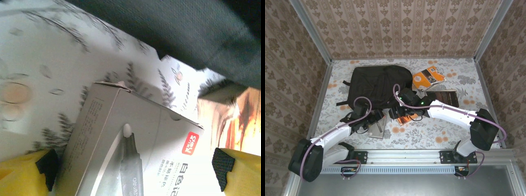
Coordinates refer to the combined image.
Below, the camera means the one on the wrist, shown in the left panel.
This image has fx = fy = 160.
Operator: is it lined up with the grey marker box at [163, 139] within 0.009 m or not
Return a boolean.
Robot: False
